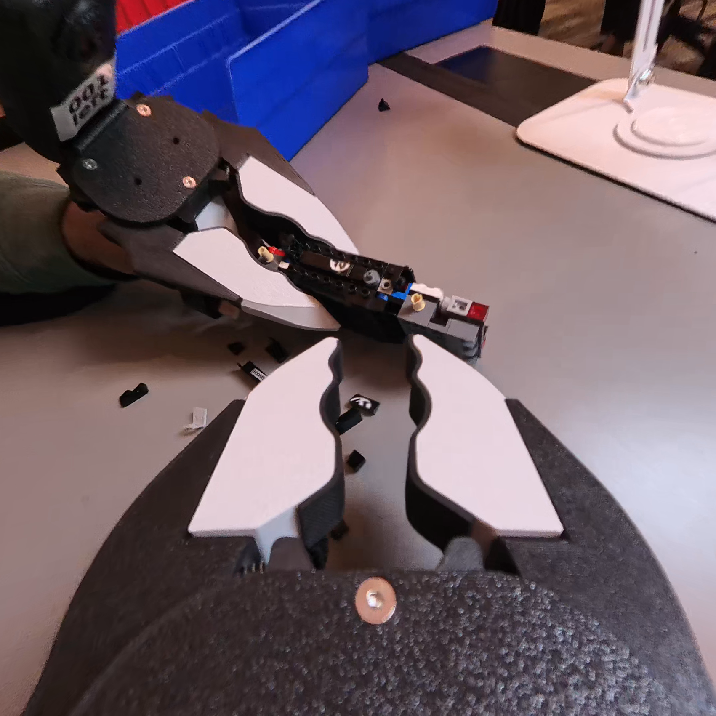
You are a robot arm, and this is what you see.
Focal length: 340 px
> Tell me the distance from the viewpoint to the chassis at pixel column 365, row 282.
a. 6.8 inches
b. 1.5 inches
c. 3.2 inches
a
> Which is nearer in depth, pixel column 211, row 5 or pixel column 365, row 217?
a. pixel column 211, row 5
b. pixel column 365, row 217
b
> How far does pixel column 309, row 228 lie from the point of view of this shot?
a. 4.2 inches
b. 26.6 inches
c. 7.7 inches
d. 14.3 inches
c
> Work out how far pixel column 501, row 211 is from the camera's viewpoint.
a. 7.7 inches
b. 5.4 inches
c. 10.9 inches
c
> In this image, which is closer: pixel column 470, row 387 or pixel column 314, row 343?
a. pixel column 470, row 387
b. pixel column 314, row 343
a
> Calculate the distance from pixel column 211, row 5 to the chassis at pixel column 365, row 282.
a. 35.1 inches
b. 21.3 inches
b
